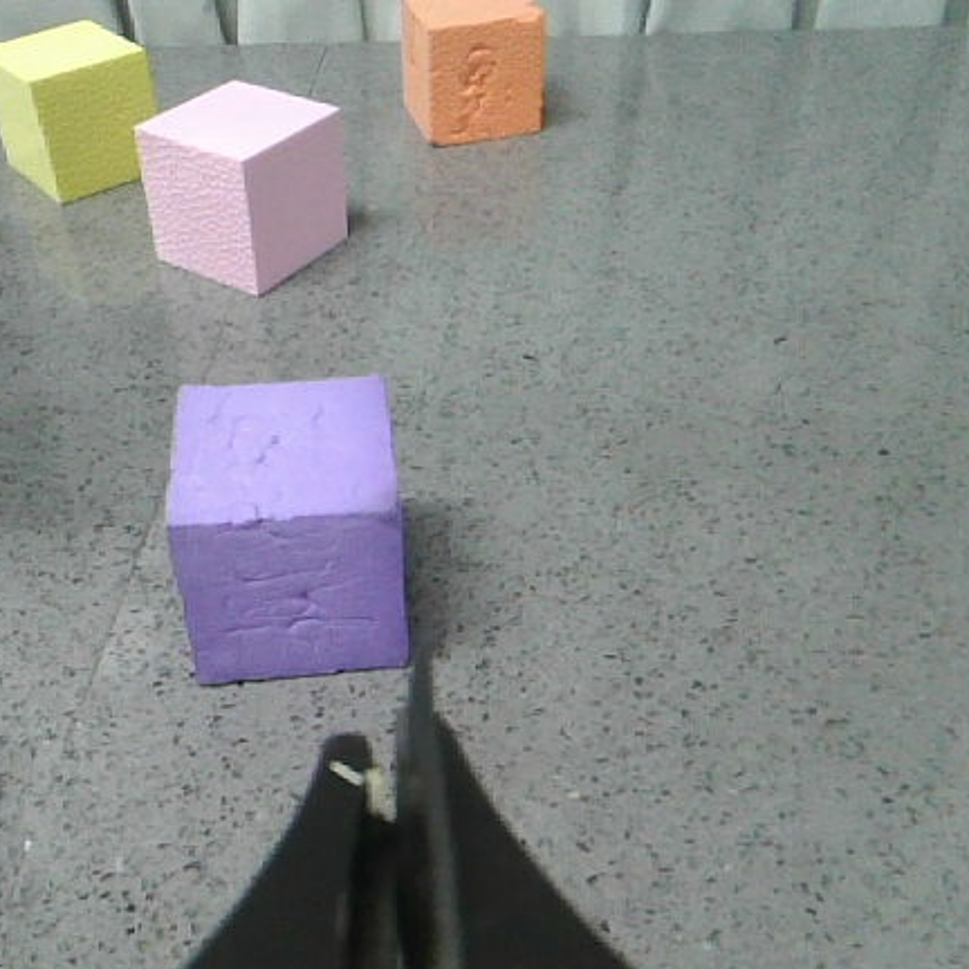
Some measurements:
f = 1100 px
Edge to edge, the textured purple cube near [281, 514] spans 6 cm.
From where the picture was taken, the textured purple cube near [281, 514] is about 27 cm away.
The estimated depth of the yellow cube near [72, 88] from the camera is 51 cm.
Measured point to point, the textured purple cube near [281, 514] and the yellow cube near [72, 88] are 34 cm apart.
